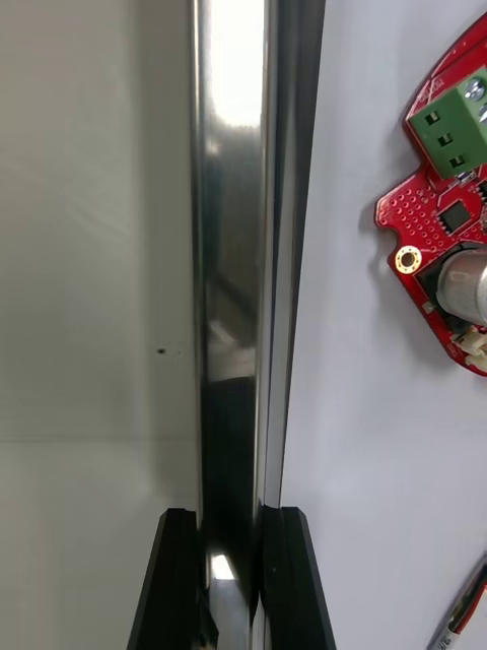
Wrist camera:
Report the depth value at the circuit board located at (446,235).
The depth is 9.9 centimeters.
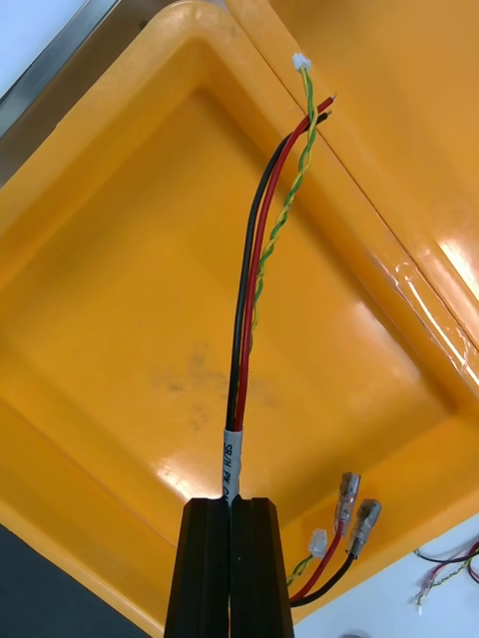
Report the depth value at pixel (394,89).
The depth is 23.9 centimeters.
